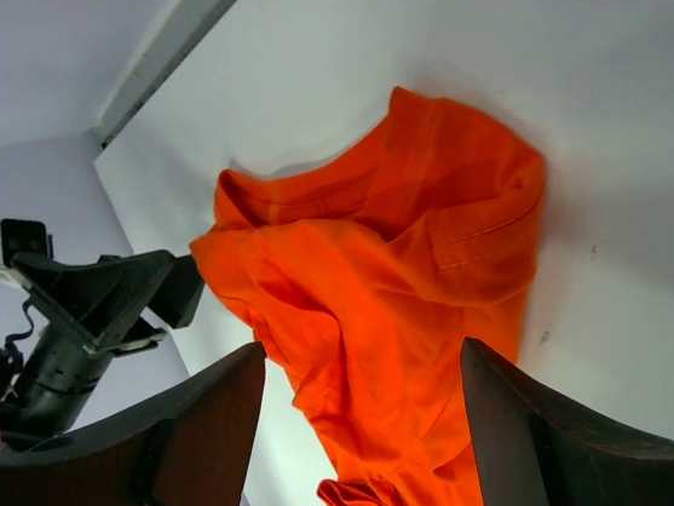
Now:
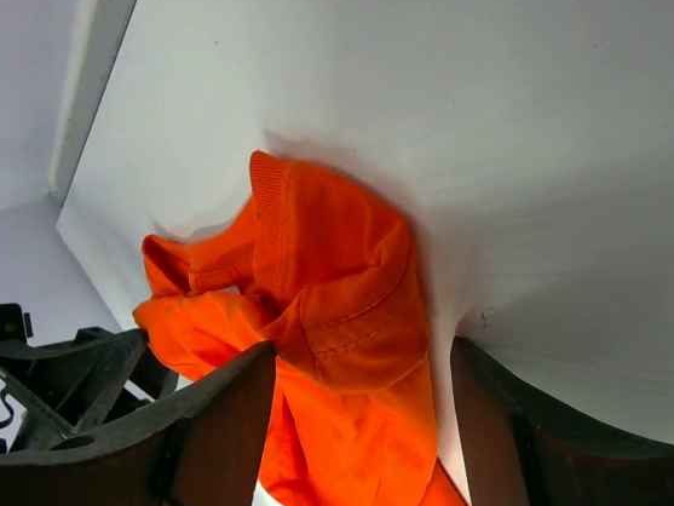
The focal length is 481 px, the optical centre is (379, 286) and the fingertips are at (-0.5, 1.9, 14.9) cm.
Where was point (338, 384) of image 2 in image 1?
[454, 295]
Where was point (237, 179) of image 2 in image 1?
[353, 117]
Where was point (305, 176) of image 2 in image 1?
[450, 111]
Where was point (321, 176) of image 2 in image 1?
[466, 112]
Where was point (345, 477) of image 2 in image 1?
[400, 408]
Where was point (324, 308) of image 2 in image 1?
[457, 224]
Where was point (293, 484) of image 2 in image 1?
[335, 419]
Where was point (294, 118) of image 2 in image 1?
[441, 59]
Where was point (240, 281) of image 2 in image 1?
[328, 215]
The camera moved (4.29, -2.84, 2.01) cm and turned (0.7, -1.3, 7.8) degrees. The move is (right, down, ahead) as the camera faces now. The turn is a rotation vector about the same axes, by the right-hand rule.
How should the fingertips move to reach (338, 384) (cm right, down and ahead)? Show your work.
Match in image 1: (454, 295)
Lens distortion: small
Corrected for the turn = (454, 295) rotated by (-0.7, 1.3, -7.8) degrees = (466, 290)
Disparity in x = 466 − 338 = 128 px
Pixels from centre = 466 − 379 = 87 px
Depth = (focal length × move right − pixels from centre × move ahead) / disparity = (481 × 4.29 − 87 × 2.01) / 128 = (2063.49 − 174.87) / 128 = 1888.62 / 128 = 14.8 cm
Right of the camera = (x − centre x) × depth / focal length = (338 − 379) × 14.8 / 481 = -1.3 cm
Down from the camera = (y − centre y) × depth / focal length = (384 − 286) × 14.8 / 481 = 3.0 cm
Offset = (right, down, depth) − fingertips = (-1.3, 3.0, 14.8) − (-0.5, 1.9, 14.9) = (-0.8, 1.1, -0.1) cm
If I closed now, would that point be between the fingertips? yes
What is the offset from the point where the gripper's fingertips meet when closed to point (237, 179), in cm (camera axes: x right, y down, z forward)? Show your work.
Match in image 1: (353, 117)
Lens distortion: small
Corrected for the turn = (353, 117) rotated by (-0.7, 1.3, -7.8) degrees = (342, 128)
Disparity in x = 342 − 237 = 105 px
Pixels from centre = 342 − 379 = -37 px
Depth = (focal length × move right − pixels from centre × move ahead) / disparity = (481 × 4.29 − (-37) × 2.01) / 105 = (2063.49 − (-74.37)) / 105 = 2137.86 / 105 = 20.4 cm
Right of the camera = (x − centre x) × depth / focal length = (237 − 379) × 20.4 / 481 = -6.0 cm
Down from the camera = (y − centre y) × depth / focal length = (179 − 286) × 20.4 / 481 = -4.5 cm
Offset = (right, down, depth) − fingertips = (-6.0, -4.5, 20.4) − (-0.5, 1.9, 14.9) = (-5.5, -6.4, 5.5) cm
If I closed now, would that point be between the fingertips? no
